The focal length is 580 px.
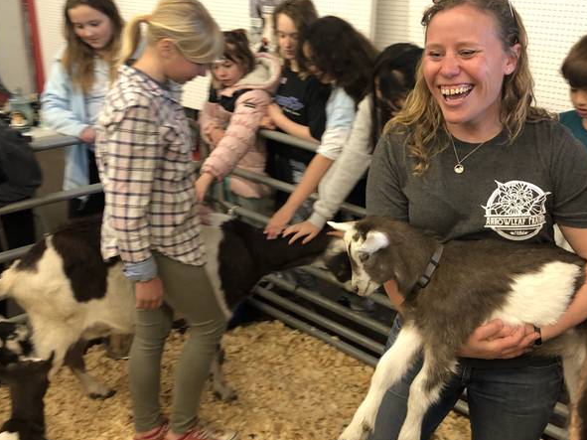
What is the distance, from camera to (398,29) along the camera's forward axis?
3.86 metres

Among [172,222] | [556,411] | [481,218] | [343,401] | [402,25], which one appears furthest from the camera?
[402,25]

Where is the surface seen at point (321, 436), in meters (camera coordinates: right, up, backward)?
(0.14, -1.05, -2.82)

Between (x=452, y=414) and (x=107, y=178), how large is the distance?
2.05 metres

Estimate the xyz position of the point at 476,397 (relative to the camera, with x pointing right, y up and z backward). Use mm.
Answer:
(510, -496, -1598)

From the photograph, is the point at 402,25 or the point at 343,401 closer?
the point at 343,401

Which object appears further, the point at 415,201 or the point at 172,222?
the point at 172,222

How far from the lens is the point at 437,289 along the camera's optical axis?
156 cm

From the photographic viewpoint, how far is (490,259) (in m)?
1.50

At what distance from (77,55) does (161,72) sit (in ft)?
4.87

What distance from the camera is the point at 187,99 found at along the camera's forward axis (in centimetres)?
552

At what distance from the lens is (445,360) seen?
1511 millimetres

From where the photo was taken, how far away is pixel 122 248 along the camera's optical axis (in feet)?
6.78

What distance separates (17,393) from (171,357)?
3.59ft

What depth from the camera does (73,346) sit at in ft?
9.07

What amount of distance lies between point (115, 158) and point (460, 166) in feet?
3.62

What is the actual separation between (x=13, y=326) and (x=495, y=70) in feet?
7.54

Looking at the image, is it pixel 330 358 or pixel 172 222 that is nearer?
pixel 172 222

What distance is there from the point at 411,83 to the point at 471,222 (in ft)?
2.92

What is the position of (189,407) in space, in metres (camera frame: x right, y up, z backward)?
(-0.46, -0.83, -2.59)

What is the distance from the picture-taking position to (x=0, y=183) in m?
2.96

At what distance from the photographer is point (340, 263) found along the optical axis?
2364 mm

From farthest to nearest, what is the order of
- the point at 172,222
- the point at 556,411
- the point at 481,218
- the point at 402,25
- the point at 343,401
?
the point at 402,25
the point at 343,401
the point at 556,411
the point at 172,222
the point at 481,218
